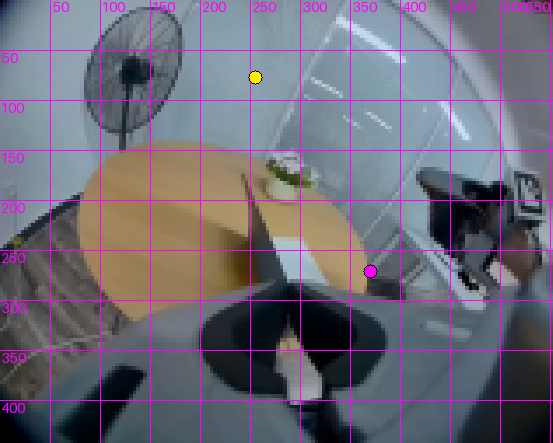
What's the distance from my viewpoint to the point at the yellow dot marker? 740 millimeters
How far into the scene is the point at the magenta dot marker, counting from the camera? 1509 millimeters
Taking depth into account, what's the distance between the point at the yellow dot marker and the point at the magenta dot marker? 2070 millimeters
